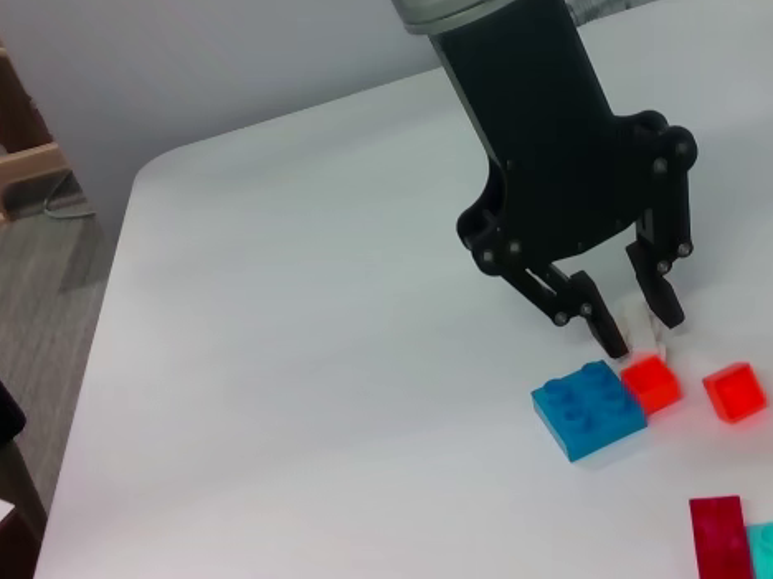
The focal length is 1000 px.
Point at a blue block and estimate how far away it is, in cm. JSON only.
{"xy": [585, 406], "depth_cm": 36.4}
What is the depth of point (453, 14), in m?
0.281
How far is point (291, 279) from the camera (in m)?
0.502
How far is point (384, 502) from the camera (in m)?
0.366
